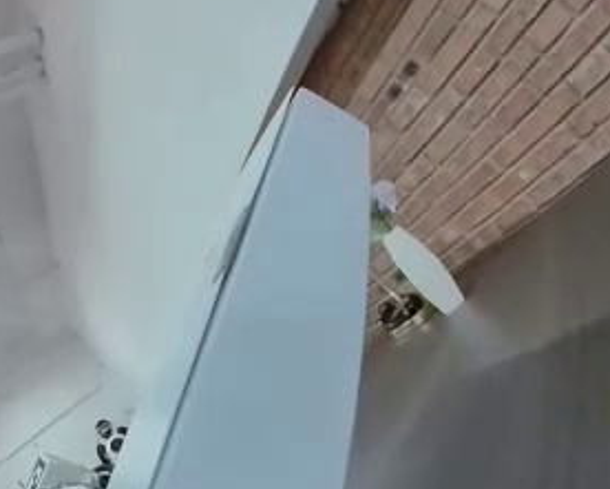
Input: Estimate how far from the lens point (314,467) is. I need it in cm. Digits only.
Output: 9.6
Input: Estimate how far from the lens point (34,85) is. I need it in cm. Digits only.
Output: 152.0
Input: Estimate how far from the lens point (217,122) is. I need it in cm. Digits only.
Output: 108.3
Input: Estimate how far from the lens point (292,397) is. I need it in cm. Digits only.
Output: 10.4
